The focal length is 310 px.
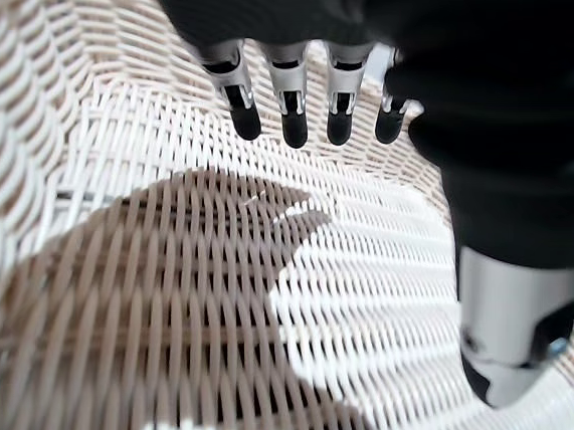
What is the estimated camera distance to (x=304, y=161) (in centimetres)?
22.9

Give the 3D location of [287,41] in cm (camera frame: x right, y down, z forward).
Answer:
(0.0, -4.4, 8.1)

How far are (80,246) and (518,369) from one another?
0.124m

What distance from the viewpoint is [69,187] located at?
0.384 ft

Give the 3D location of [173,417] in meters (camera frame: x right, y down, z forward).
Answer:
(-0.031, 0.055, 0.085)

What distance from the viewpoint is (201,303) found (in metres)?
0.112

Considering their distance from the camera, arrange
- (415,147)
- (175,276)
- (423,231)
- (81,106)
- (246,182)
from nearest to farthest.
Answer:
(415,147)
(175,276)
(81,106)
(246,182)
(423,231)

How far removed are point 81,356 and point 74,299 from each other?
0.055ft

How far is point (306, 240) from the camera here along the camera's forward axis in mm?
170

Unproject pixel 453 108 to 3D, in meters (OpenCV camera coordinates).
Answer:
(0.027, -0.018, 0.051)

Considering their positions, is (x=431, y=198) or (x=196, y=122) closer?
(x=196, y=122)

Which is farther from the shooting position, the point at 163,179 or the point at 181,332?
the point at 163,179

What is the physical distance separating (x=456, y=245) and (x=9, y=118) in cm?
12.5

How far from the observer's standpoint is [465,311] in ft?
0.217

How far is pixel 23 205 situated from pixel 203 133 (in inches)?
3.97

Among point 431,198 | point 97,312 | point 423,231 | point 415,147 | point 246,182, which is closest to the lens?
point 415,147

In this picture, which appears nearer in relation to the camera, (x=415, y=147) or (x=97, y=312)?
(x=415, y=147)

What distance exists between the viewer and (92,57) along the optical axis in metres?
0.158

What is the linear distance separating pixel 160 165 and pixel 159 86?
6.3 centimetres

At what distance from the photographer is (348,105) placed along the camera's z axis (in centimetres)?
14.6

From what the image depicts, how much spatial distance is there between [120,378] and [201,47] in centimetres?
9.4

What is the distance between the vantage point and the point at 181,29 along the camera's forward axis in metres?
0.084

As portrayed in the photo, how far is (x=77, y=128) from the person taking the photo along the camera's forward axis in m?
0.137
